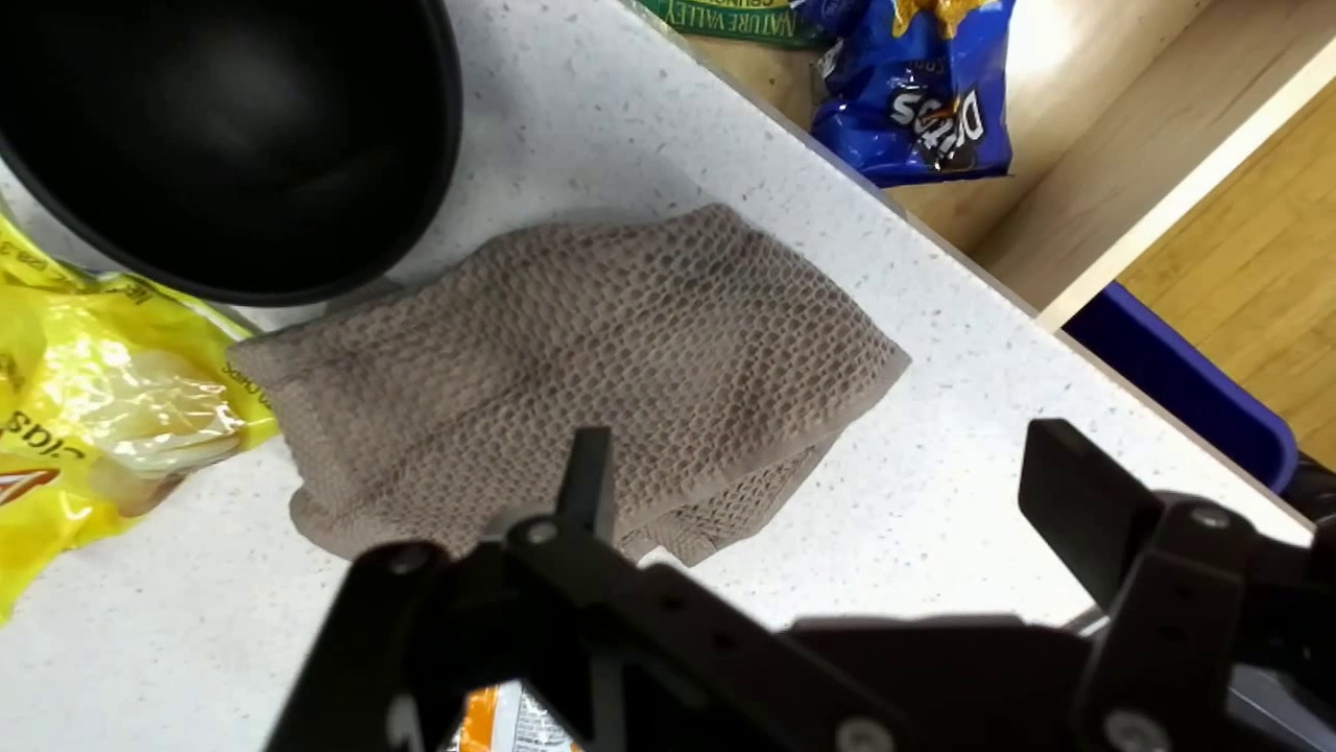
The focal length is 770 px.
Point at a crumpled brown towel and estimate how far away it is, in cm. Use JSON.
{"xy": [627, 355], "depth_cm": 24.2}
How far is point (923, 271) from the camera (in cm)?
27.6
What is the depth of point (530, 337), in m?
0.24
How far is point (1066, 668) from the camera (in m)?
0.09
